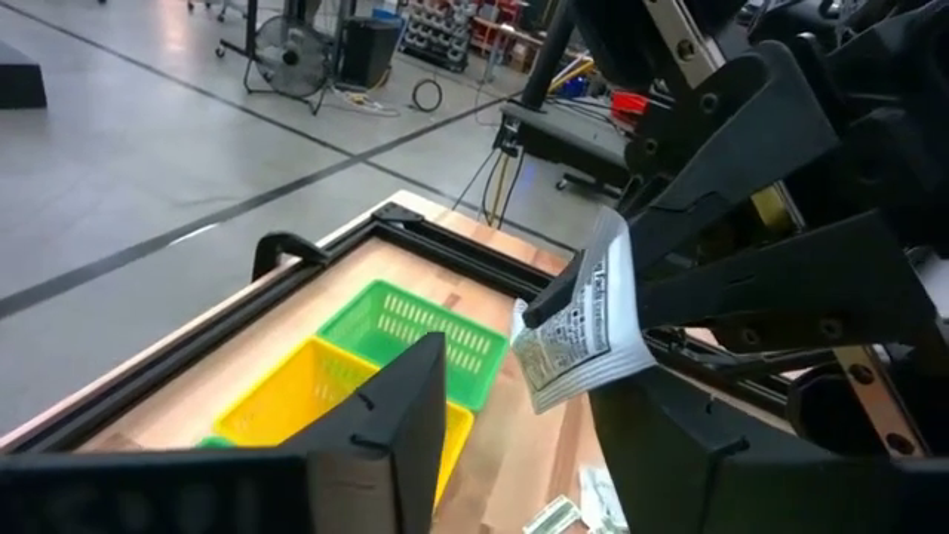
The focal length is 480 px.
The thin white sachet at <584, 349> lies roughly twenty-two millimetres from the fingertips.
